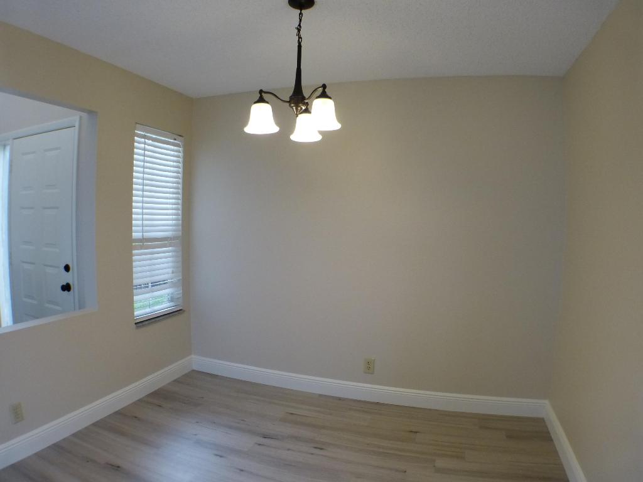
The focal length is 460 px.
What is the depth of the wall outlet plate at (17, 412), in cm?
250.0
